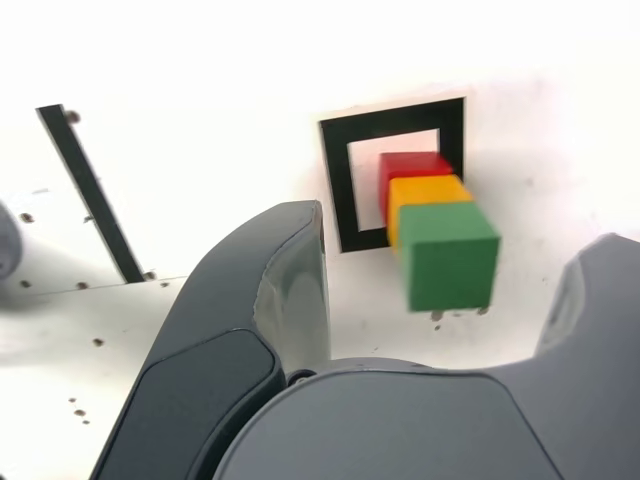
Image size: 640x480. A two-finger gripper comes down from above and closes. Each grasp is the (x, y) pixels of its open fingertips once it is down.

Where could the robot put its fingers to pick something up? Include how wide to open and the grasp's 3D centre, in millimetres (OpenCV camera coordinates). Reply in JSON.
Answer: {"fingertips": [[365, 245], [510, 238]], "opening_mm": 78, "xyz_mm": [66, 1, 212]}

